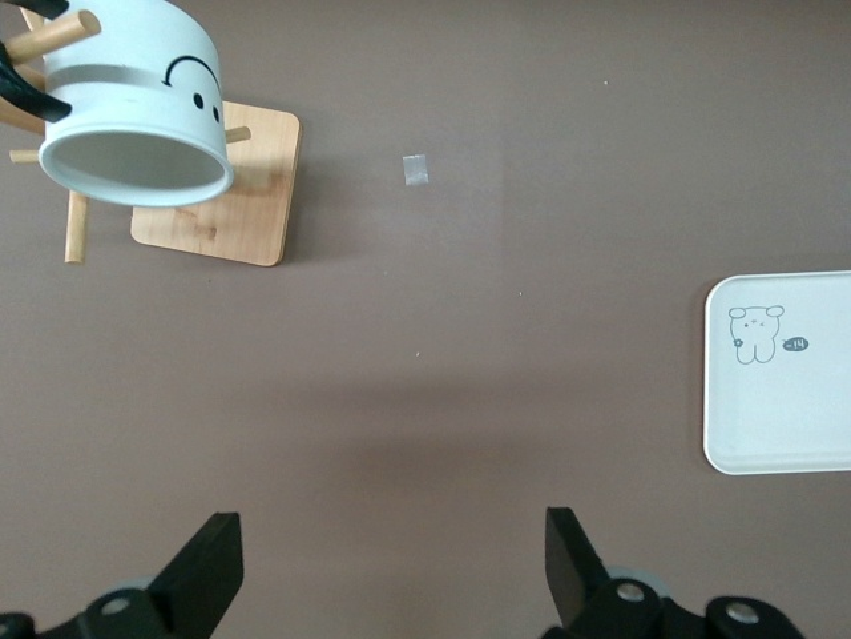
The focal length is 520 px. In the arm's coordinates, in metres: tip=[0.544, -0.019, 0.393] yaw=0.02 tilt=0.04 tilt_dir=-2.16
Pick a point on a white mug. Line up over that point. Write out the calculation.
White mug: pixel (113, 73)
Spot straight below the gripper: (429, 336)
Error right in the image ≈ -0.147 m
Error up in the image ≈ 0.178 m
Image right, in the arm's axes = (cos(yaw), sin(yaw)) = (cos(0.02), sin(0.02)) = (1.000, 0.020)
Image up, in the arm's axes = (-sin(yaw), cos(yaw)) = (-0.020, 1.000)
Move = error right * image right + error up * image up = -0.147 * (1.000, 0.020) + 0.178 * (-0.020, 1.000) = (-0.151, 0.175) m
New position = tip + move = (0.544, -0.019) + (-0.151, 0.175) = (0.393, 0.156) m
Distance to move = sqrt((-0.151)^2 + 0.175^2) = 0.231 m
Already lined up (within 0.02 m)? 0.231 >= 0.02, so no
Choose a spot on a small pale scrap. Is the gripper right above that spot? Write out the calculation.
Small pale scrap: pixel (415, 165)
Spot straight below the gripper: (429, 336)
Error right in the image ≈ -0.012 m
Error up in the image ≈ 0.181 m
Image right, in the arm's axes = (cos(yaw), sin(yaw)) = (cos(0.02), sin(0.02)) = (1.000, 0.020)
Image up, in the arm's axes = (-sin(yaw), cos(yaw)) = (-0.020, 1.000)
Move = error right * image right + error up * image up = -0.012 * (1.000, 0.020) + 0.181 * (-0.020, 1.000) = (-0.016, 0.181) m
New position = tip + move = (0.544, -0.019) + (-0.016, 0.181) = (0.528, 0.162) m
Distance to move = sqrt((-0.016)^2 + 0.181^2) = 0.182 m
Lined up (within 0.02 m)? 0.182 >= 0.02, so no
